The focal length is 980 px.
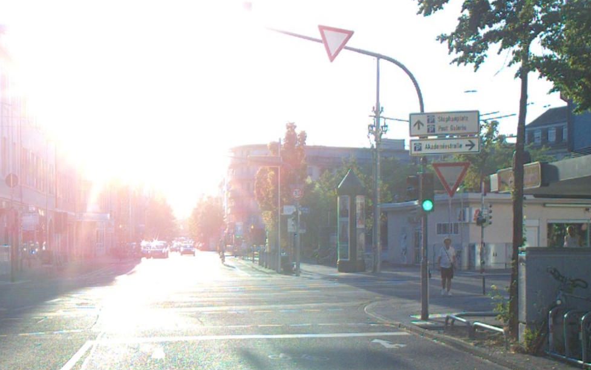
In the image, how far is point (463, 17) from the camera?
54.4 ft

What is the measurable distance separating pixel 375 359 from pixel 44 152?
55.3 m

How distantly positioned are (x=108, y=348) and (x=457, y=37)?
24.7 ft

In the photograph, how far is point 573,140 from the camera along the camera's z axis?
2546 cm

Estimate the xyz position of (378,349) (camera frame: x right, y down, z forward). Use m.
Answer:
(1.29, 2.44, 15.34)

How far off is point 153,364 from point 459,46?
694cm

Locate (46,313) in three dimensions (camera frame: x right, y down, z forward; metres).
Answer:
(-5.73, 2.80, 21.99)

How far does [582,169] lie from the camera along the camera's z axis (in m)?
20.8

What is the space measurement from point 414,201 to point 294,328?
46.5m

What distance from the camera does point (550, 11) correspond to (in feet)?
52.1

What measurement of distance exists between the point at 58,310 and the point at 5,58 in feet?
101

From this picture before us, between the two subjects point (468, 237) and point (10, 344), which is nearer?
point (10, 344)

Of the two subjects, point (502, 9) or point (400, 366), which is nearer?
point (400, 366)

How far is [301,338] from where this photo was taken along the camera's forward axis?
16.7 meters

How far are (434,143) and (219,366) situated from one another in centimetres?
1044

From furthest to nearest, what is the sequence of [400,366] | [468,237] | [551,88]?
[468,237] → [551,88] → [400,366]

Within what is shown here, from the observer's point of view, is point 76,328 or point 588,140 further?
point 588,140

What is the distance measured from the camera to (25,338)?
1607cm

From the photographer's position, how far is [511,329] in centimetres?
1656

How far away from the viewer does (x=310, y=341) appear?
53.1ft

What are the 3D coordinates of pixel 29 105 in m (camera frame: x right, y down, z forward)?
(-16.43, -4.73, 59.56)

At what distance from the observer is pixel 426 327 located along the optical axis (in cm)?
1898

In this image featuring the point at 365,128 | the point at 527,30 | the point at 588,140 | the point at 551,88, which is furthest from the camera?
the point at 365,128
